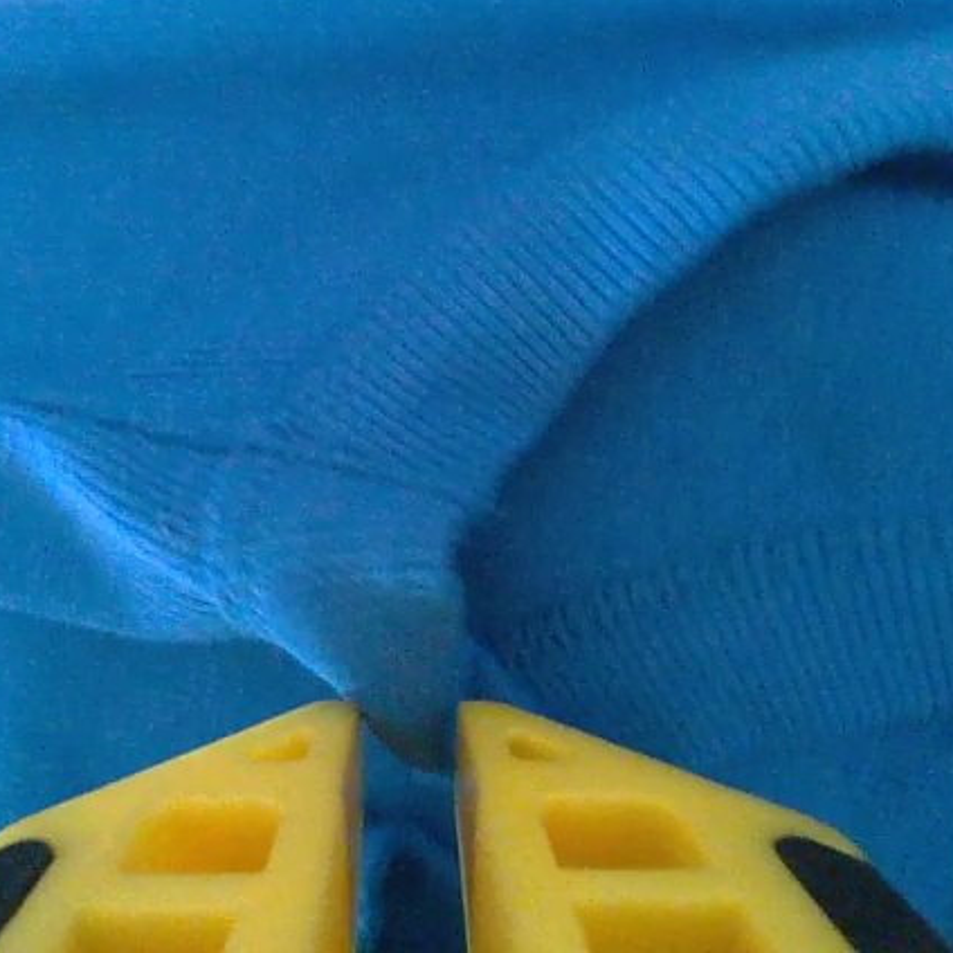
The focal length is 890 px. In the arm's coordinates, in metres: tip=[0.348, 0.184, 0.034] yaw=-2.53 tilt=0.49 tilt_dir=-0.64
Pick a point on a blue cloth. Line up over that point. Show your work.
Blue cloth: at (607, 351)
Spot straight below the gripper: (410, 744)
Error right in the picture ≈ 0.021 m
Error up in the picture ≈ 0.042 m
Picture right, in the arm's axes = (cos(yaw), sin(yaw)) = (cos(-2.53), sin(-2.53)) = (-0.819, -0.574)
Picture up, in the arm's axes = (-sin(yaw), cos(yaw)) = (0.574, -0.819)
Move = error right × picture right + error up × picture up = 0.021 × (-0.819, -0.574) + 0.042 × (0.574, -0.819) = (0.007, -0.046) m
New position = tip + move = (0.348, 0.184) + (0.007, -0.046) = (0.355, 0.138) m
Length of the move = √(0.007² + (-0.046)²) = 0.047 m
Lined up before the move (within 0.02 m)? 0.047 ≥ 0.02, so no
